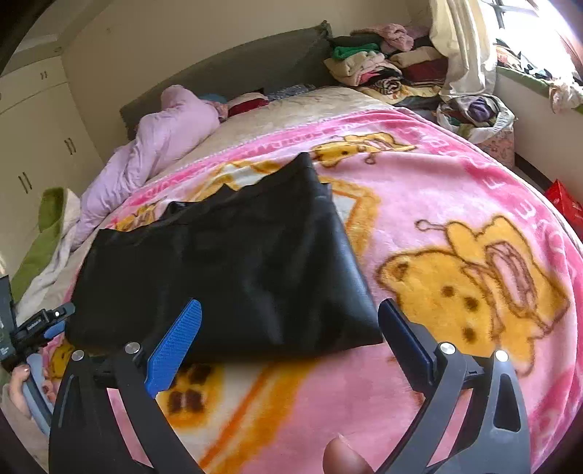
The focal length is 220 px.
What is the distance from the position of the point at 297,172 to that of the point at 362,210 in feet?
0.316

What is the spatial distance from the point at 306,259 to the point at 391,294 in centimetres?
8.3

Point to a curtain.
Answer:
[462,47]

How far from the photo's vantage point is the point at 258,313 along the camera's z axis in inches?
6.66

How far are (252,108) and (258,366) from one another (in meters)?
1.688

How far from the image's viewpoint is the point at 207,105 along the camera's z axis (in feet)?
3.443

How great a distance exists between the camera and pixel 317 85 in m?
1.577

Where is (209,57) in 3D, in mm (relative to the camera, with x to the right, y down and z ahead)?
(-738, -1660, 1449)

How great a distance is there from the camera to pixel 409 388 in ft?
0.387

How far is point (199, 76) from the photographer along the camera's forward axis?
1.509 m

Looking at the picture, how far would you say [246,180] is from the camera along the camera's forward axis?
44.8 centimetres

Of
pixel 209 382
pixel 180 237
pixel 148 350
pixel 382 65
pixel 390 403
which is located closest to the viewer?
pixel 148 350

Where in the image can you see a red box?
(564, 204)

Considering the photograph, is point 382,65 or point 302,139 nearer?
point 302,139

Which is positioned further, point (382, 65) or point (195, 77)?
point (195, 77)

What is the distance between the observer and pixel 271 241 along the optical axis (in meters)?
0.215

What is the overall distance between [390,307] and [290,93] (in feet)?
6.065

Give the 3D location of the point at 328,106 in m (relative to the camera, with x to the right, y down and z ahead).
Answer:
(0.178, -0.607, 0.886)

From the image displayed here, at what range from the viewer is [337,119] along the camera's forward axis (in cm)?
63.0
